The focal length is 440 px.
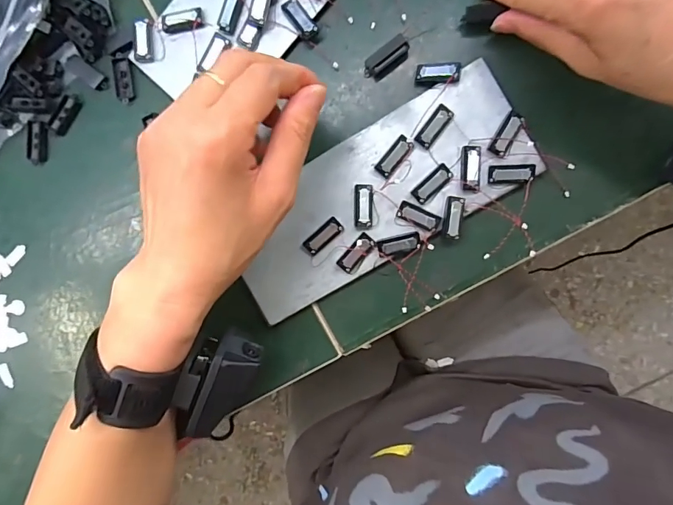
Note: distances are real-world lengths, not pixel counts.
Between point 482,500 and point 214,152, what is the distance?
0.821 feet

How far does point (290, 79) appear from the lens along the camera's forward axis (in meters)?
0.217

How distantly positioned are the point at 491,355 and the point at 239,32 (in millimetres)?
358

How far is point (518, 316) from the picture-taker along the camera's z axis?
441mm

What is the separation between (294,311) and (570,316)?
0.887 m

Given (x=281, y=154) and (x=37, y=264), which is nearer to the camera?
(x=281, y=154)

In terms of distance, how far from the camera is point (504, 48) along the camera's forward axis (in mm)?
280

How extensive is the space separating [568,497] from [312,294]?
0.184 m

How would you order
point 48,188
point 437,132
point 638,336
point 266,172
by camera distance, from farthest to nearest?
point 638,336, point 48,188, point 437,132, point 266,172

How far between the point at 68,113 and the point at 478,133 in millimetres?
279

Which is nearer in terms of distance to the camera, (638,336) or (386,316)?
(386,316)

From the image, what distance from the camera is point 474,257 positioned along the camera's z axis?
28.7 cm

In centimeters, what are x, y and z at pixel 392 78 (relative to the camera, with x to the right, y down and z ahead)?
(3.7, -11.3, 28.9)

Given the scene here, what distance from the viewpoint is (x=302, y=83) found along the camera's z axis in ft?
0.737

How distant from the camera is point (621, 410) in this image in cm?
30.2

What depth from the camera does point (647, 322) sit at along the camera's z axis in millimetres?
960

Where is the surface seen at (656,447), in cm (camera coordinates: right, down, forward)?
(18.1, 11.0, 25.1)

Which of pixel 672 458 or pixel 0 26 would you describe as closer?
pixel 672 458

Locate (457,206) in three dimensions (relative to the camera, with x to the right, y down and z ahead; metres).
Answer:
(0.076, -0.029, 0.277)

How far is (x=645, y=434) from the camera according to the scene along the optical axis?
26.4 centimetres

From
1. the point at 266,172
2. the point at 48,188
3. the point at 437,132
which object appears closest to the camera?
the point at 266,172

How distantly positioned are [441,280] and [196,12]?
23.9cm

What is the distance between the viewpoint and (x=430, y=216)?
27.9cm
